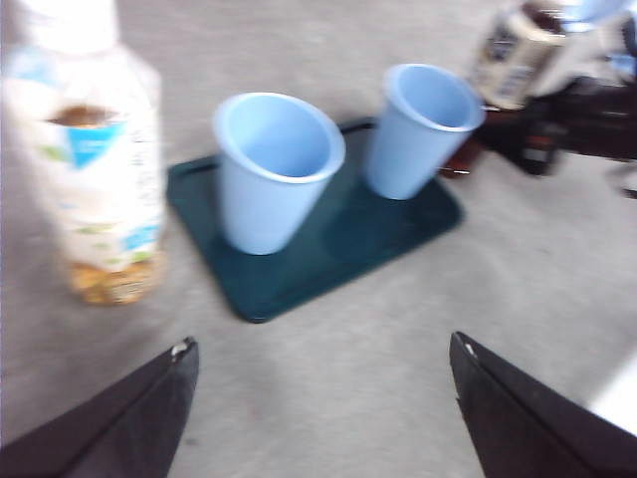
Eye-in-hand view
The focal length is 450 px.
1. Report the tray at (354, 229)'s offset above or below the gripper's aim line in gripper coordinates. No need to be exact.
7 centimetres down
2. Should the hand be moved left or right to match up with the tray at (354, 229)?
right
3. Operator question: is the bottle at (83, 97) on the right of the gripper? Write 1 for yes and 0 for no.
0
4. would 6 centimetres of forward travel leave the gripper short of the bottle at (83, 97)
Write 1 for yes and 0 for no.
1
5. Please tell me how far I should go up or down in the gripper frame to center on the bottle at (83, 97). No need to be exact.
6 centimetres up
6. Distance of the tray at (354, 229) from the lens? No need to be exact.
42 centimetres
